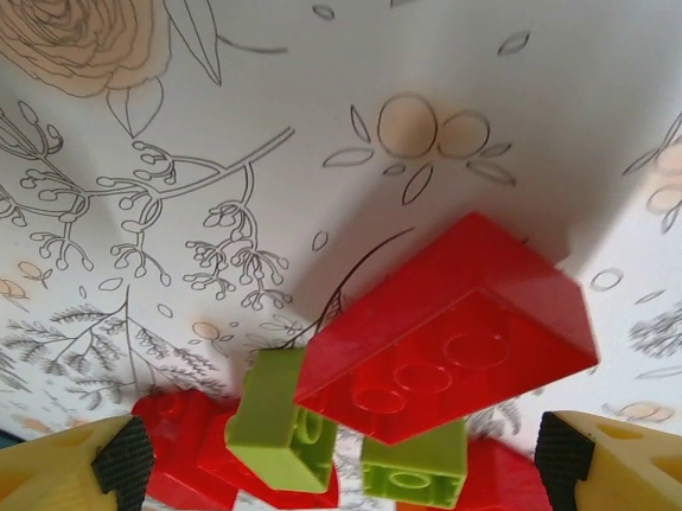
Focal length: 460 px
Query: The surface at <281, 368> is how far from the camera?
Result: Approximately 139 mm
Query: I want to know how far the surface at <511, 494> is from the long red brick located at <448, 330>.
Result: Approximately 99 mm
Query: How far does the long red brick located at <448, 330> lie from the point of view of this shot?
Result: Approximately 87 mm
